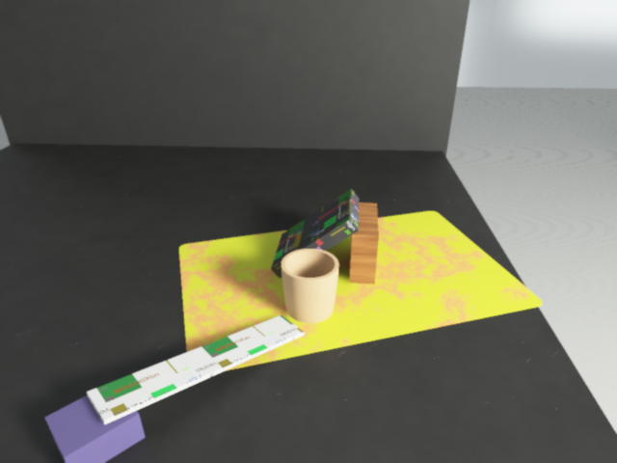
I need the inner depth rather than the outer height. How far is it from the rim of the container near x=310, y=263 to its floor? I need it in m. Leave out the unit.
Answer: 0.071
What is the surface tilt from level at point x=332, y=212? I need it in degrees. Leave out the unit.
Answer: 38
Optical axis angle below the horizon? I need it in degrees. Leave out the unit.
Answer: 29
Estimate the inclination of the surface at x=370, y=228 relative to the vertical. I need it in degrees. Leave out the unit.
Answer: 90
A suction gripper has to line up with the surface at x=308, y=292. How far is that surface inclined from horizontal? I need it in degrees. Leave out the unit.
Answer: 87
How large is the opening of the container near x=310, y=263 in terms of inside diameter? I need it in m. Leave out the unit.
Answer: 0.066
